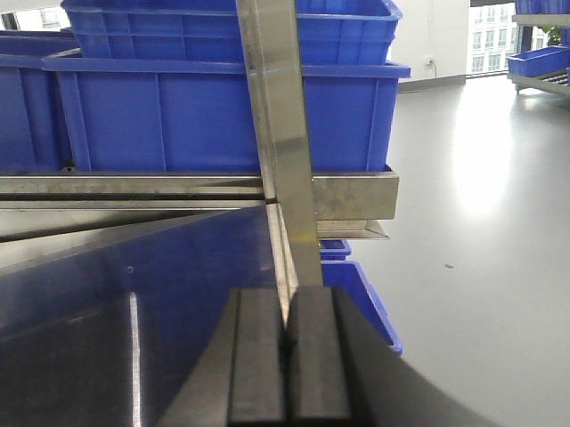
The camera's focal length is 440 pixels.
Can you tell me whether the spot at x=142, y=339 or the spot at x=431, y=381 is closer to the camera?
the spot at x=431, y=381
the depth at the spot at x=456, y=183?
269.6 cm
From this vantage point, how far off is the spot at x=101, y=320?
35.2 cm
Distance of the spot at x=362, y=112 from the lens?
59.1 cm
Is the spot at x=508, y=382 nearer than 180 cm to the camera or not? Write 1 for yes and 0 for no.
1
